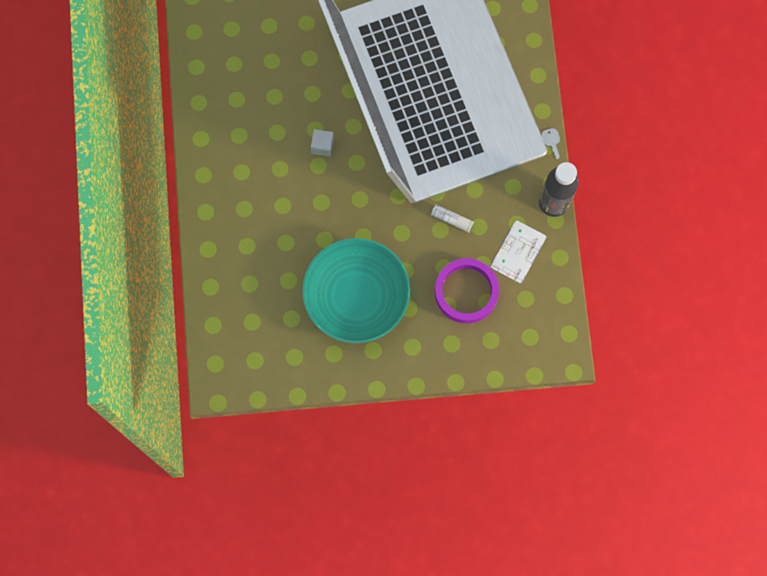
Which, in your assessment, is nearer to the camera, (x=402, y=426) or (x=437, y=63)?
(x=437, y=63)

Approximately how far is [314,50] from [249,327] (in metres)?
0.458

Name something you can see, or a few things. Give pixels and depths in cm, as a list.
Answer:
- battery [452,218]: 230.8 cm
- block [322,142]: 232.1 cm

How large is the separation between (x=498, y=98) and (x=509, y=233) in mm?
216

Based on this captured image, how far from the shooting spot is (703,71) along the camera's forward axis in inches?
122.13

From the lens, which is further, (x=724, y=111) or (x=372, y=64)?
(x=724, y=111)

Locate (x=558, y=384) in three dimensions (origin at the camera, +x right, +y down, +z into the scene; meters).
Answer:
(0.264, 0.145, 2.270)

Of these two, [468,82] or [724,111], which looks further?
[724,111]

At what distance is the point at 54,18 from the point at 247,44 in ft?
2.883

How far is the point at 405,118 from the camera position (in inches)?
92.57

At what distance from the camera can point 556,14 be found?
10.263ft

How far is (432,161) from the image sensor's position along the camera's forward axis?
7.659ft

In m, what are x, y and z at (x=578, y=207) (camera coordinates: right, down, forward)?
(0.394, -0.162, 3.032)

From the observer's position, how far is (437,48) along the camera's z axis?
2.378m

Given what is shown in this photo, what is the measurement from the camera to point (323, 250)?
7.451 feet

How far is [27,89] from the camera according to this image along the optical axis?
3.079m

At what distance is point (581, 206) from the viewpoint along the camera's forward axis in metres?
3.033

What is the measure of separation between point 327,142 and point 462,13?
0.308 meters
